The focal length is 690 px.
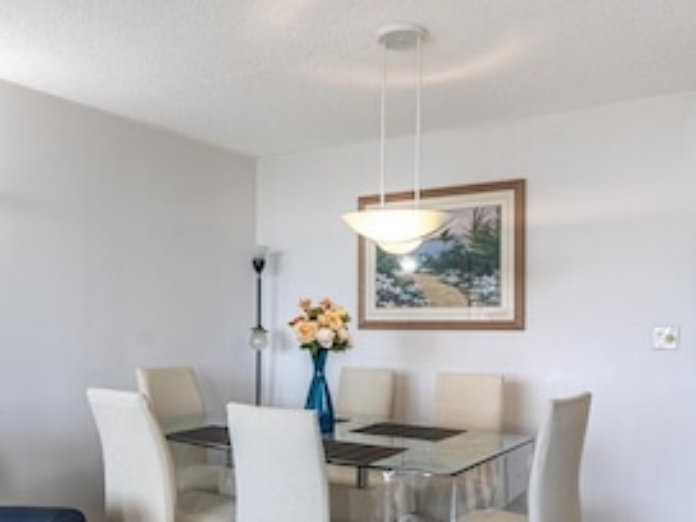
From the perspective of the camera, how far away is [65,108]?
3878 millimetres

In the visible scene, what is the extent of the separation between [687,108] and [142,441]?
10.1 ft

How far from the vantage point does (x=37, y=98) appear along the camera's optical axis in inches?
147

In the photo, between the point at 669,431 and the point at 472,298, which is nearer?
the point at 669,431

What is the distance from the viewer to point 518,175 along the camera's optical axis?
408 centimetres

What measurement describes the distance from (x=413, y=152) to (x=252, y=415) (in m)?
2.63

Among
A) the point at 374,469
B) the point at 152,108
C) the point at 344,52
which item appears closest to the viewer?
the point at 374,469

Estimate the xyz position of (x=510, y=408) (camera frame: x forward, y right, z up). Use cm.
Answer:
(389, 95, -87)

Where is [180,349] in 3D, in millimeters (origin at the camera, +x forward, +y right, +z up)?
(4357, -1056, -579)

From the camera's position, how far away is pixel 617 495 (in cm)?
354

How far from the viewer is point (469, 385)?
3667 millimetres

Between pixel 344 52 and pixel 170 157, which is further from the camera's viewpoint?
pixel 170 157

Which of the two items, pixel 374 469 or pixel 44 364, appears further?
pixel 44 364

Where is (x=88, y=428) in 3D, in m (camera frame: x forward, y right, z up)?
(3.76, -1.43, -0.94)

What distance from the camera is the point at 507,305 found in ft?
13.1

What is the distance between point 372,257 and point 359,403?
101 cm

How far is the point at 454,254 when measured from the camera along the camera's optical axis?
4.23 meters

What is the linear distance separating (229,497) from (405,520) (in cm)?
89

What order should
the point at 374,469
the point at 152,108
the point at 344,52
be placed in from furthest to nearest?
the point at 152,108
the point at 344,52
the point at 374,469

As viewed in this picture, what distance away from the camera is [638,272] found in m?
3.63

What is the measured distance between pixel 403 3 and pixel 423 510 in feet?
6.71

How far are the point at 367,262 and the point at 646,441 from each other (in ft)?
6.61

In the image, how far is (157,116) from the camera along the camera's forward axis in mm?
4158
